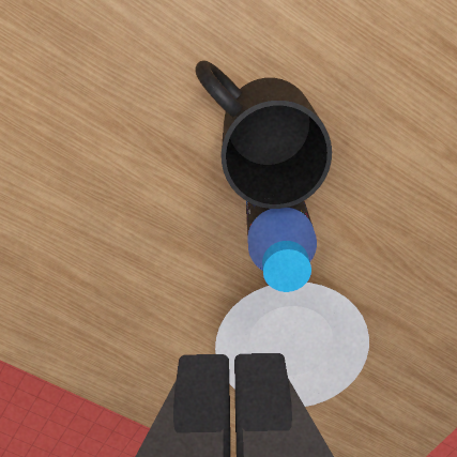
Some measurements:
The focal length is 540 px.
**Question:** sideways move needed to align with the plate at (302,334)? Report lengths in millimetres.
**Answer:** 69 mm right

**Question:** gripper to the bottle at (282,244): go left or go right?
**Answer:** Right

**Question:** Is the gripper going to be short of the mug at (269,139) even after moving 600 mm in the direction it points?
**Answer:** No

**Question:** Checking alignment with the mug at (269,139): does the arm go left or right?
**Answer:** Right

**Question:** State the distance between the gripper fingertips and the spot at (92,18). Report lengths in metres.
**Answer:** 0.363 m

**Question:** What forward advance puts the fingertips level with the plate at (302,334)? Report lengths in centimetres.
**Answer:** 34.7 cm

